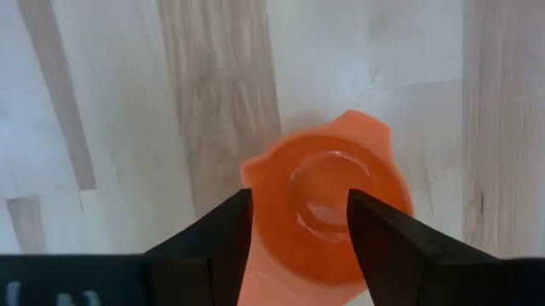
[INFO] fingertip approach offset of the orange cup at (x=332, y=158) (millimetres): 17
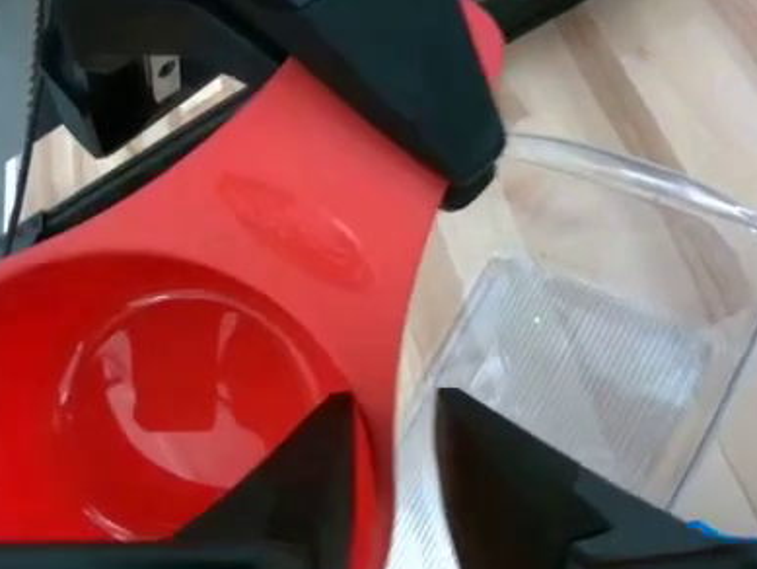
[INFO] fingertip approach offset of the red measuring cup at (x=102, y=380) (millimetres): 28
